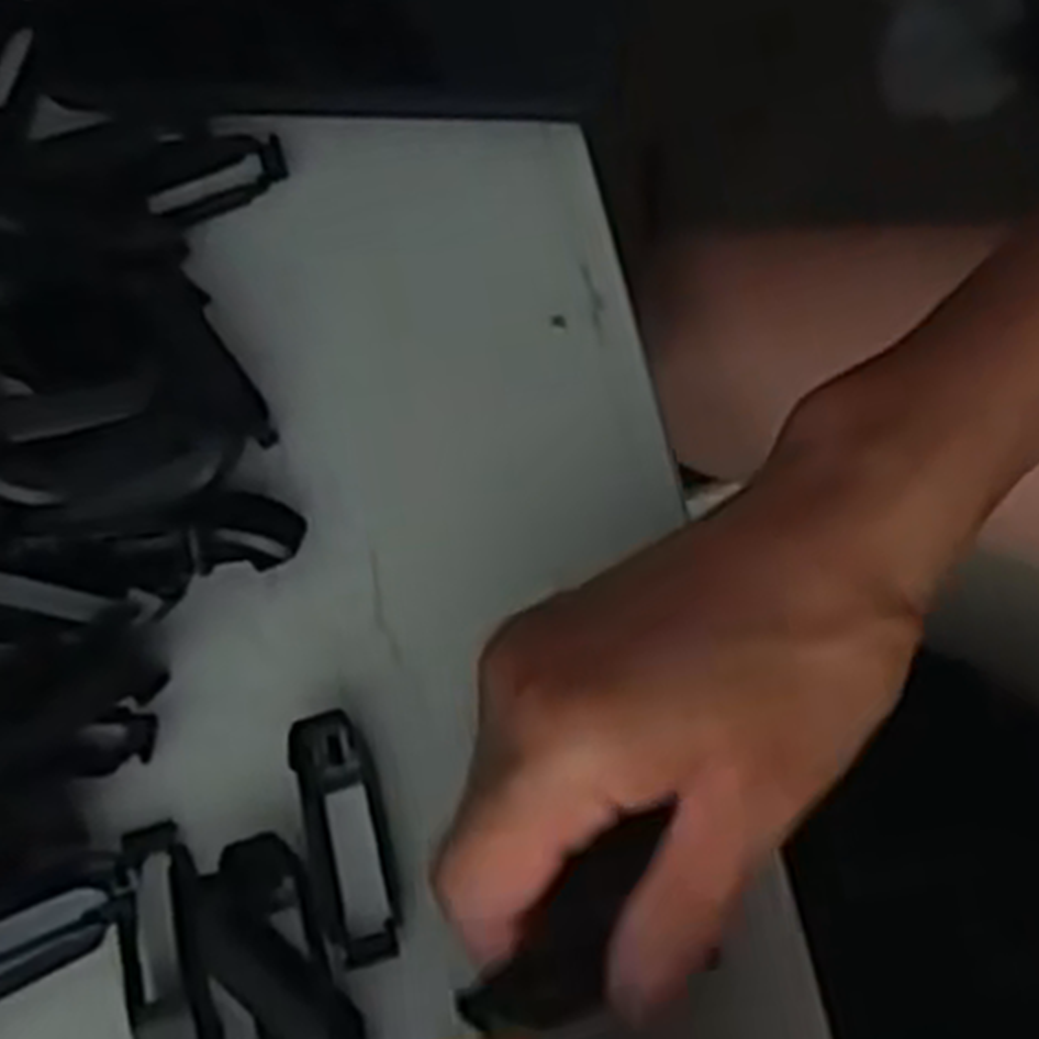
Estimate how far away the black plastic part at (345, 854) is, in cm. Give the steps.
Edge pixels: (327, 709), (371, 968)
Actual span ≈ 6.0 cm
Apparent span = √((371 - 327)² + (968 - 709)²) = 263 px
Focal length ≈ 1560 px
Depth = focal length · actual span / apparent span = 1560 · 6.0 / 263 = 35.6 cm
